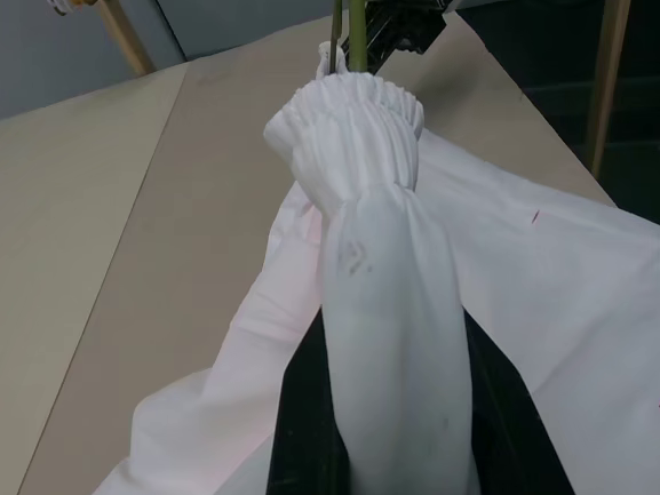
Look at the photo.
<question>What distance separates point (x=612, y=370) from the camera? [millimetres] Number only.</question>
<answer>197</answer>
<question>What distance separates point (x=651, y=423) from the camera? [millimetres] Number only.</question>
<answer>181</answer>
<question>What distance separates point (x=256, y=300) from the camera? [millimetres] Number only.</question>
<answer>229</answer>
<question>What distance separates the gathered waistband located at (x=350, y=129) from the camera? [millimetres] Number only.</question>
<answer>89</answer>
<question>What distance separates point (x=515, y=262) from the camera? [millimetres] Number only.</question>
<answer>235</answer>
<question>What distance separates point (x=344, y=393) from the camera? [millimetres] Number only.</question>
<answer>61</answer>
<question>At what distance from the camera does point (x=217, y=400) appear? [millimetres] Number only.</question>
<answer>207</answer>
